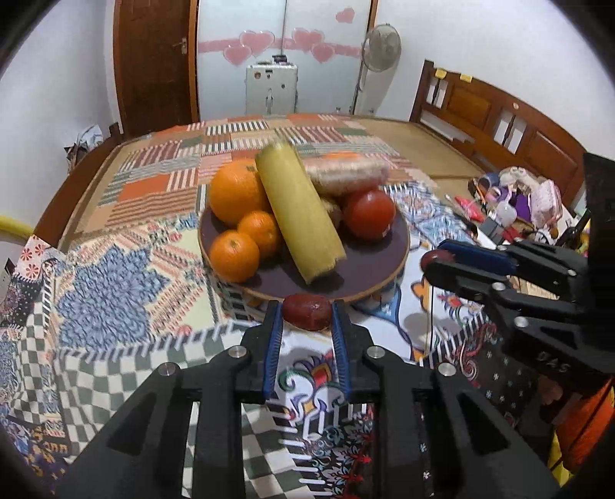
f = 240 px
**i need the depth for the dark plate at x=382, y=281
(in centimeters) Just the number.**
16.9

**From this vantage point, how far off is the fan at x=381, y=50 (centimeters)? Just the number.**
120.4

**Depth reading at the small dark red date at x=308, y=319 (centimeters)? Just the number.**
11.4

**I'm checking: the pale pinkish roll at x=346, y=173 further than 9cm from the camera? (Y/N)**
Y.

**Depth comparison between the white case at x=271, y=88 and the tomato at x=369, y=215: which is farther?**
white case

**distance from the tomato at x=369, y=215 to the point at x=164, y=305 (centimeters)? Just the number.**
18.8

